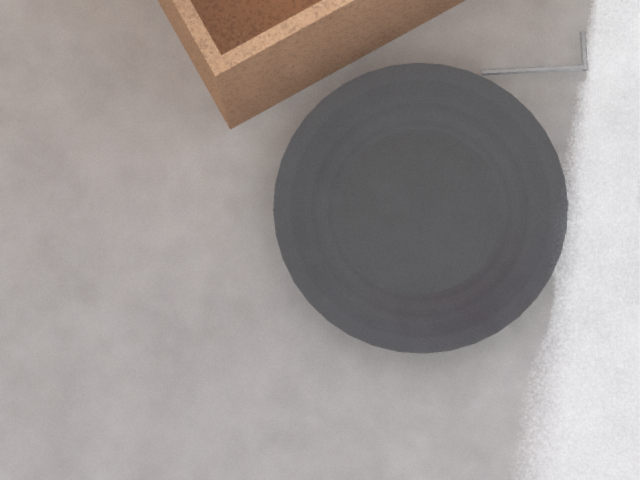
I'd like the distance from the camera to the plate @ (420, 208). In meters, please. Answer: 1.57 m.
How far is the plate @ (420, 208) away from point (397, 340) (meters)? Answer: 0.10 m.
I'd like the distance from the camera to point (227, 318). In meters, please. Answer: 1.57 m.
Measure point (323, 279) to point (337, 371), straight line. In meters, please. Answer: 0.06 m.
